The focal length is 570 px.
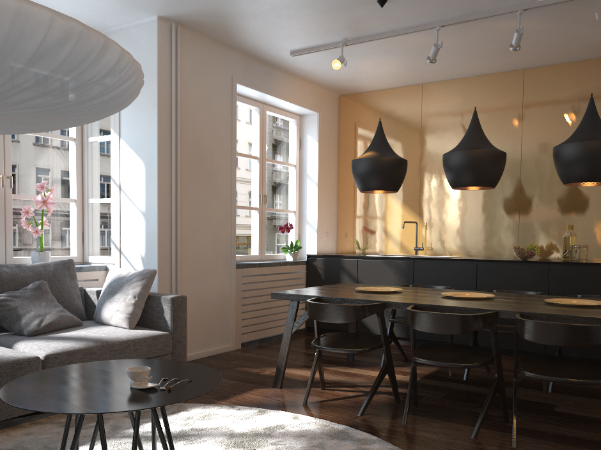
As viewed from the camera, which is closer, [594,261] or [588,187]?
[594,261]

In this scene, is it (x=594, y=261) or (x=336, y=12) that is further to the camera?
(x=594, y=261)

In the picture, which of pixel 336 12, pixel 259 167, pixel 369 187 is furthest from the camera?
pixel 259 167

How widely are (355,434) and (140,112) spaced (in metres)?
3.10

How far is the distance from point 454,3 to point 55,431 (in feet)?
12.7

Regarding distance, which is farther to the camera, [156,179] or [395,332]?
[395,332]

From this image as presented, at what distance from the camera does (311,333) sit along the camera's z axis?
6249 mm

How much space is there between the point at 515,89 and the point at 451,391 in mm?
3365

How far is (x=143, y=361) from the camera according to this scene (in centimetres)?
264

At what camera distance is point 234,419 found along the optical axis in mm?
3209

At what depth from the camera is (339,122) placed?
693cm

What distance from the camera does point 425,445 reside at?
2.84 meters

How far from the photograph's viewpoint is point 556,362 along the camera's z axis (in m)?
3.01

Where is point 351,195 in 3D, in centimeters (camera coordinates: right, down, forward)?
(62, -35, 680)

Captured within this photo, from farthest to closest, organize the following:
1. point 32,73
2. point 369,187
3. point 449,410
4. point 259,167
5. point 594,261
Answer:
point 259,167 > point 594,261 > point 369,187 > point 449,410 > point 32,73

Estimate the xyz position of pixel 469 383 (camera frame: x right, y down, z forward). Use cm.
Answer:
(126, 118, 411)

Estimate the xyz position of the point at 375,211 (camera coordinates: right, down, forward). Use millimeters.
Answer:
(878, -154, 6620)

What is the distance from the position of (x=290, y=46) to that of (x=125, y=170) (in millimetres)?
1843

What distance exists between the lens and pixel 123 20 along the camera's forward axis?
467 centimetres

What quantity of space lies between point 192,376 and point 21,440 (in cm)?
117

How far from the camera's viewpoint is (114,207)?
4.82 m

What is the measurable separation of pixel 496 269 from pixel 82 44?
437cm

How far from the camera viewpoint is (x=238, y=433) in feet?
9.74
